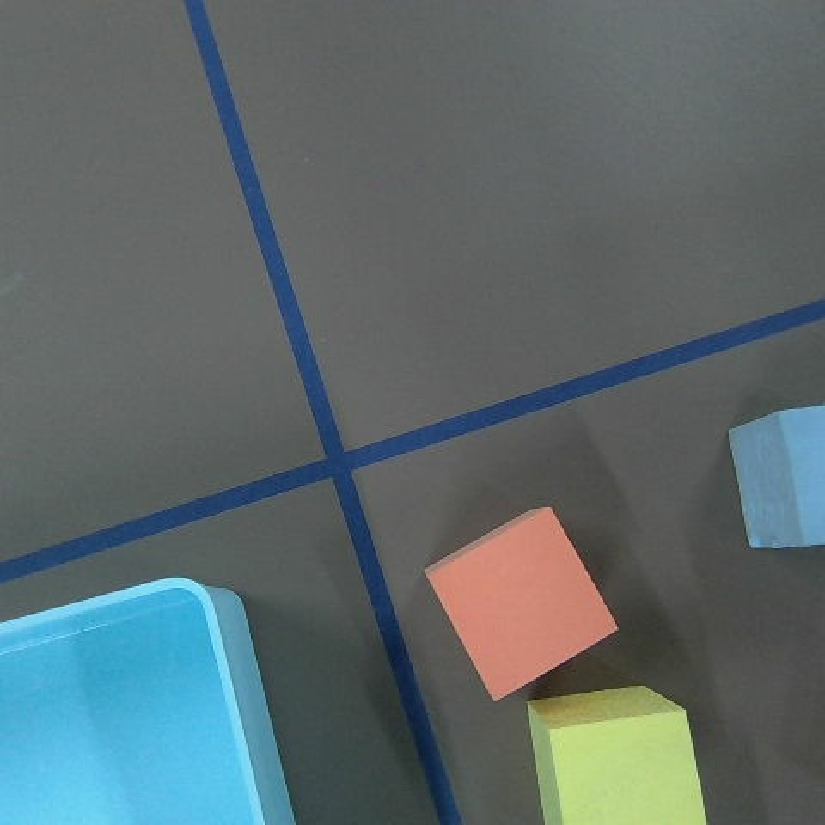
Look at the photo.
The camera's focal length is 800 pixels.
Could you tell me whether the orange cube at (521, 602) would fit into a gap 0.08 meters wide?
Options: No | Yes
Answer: Yes
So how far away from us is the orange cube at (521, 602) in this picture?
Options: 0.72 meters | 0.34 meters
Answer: 0.34 meters
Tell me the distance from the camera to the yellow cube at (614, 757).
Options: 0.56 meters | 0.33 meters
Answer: 0.33 meters
